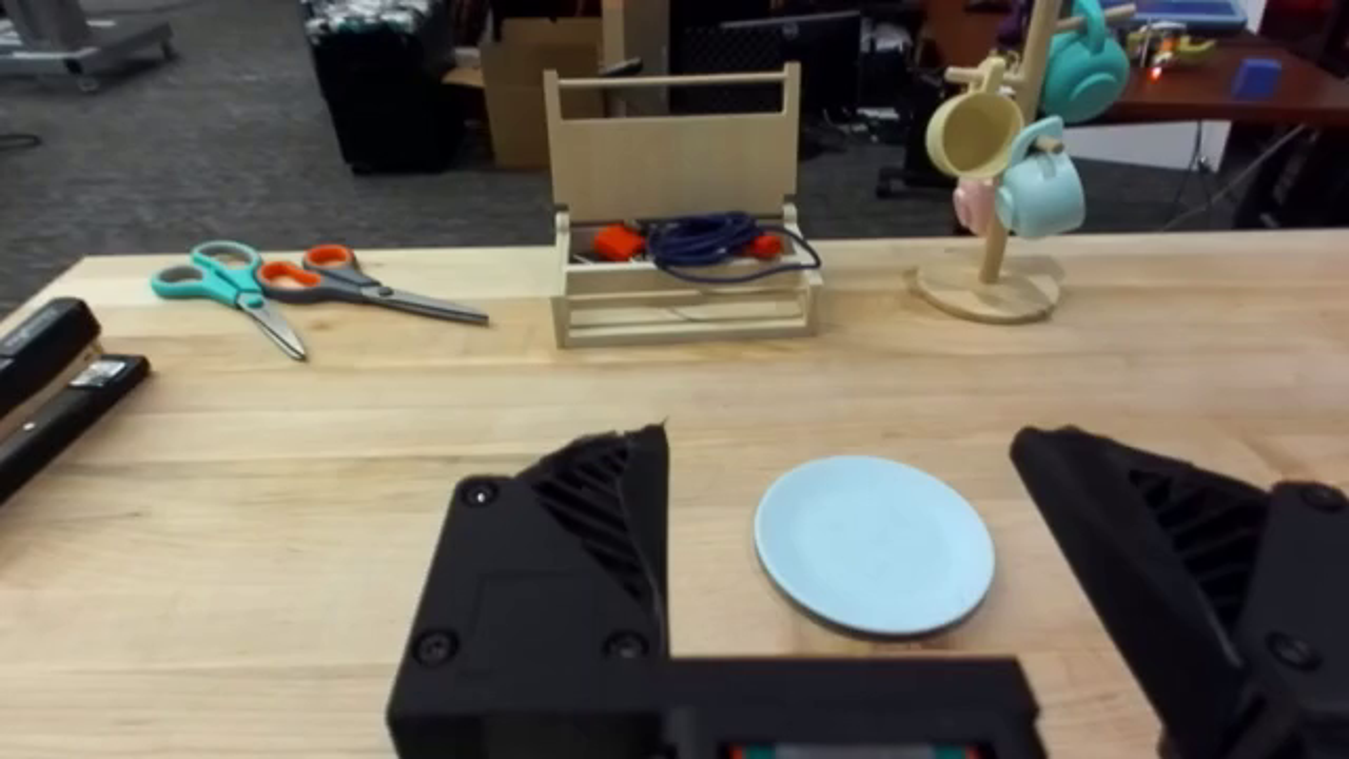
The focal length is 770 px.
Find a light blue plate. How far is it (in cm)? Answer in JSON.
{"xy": [875, 547], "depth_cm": 37.8}
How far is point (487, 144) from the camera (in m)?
2.890
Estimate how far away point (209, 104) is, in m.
3.341
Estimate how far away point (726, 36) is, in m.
2.072
